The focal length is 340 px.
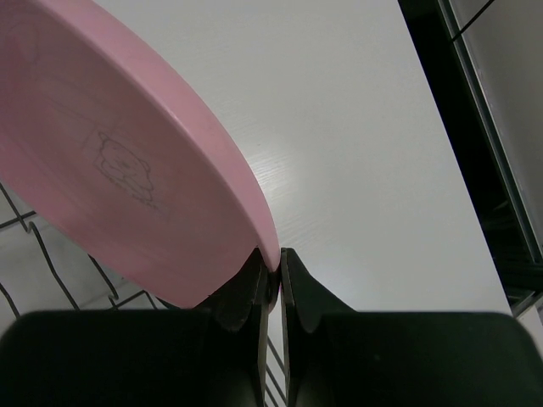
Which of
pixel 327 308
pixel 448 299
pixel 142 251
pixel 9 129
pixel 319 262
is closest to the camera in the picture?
pixel 327 308

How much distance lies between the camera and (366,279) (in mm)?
441

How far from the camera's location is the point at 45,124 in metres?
0.173

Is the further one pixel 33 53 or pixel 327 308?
pixel 33 53

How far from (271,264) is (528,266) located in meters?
0.758

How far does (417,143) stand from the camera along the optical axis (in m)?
0.491

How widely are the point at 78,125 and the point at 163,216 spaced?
6.2 cm

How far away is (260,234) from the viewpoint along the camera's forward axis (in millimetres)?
115

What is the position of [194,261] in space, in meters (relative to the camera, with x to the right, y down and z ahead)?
(-0.049, 0.032, 0.198)

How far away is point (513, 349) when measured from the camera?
0.104 feet

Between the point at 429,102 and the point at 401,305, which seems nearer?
the point at 401,305

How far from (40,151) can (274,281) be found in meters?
0.158

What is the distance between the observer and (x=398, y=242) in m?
0.464

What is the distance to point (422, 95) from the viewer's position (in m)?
0.501

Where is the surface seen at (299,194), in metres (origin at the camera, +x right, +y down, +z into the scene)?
(0.027, -0.016, 0.411)

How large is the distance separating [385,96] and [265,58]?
18.4cm

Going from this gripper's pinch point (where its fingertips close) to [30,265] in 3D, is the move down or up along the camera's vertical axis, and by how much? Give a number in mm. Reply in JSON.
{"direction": "down", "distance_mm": 32}

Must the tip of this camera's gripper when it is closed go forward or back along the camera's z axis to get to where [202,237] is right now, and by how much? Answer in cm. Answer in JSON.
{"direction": "forward", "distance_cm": 3.3}

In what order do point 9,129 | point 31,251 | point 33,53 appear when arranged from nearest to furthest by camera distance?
point 33,53, point 9,129, point 31,251

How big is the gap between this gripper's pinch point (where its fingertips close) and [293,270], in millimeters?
37

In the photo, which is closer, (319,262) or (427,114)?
(319,262)

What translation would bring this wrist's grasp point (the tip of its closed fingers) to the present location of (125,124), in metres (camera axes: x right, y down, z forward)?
(-0.067, -0.060, 0.003)

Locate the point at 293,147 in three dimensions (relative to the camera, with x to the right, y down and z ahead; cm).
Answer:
(1.9, -7.5, 41.2)

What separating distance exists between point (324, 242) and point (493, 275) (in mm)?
318

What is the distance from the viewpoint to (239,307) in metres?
0.082

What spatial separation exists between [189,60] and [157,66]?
0.314m

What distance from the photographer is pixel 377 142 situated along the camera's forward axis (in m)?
0.462
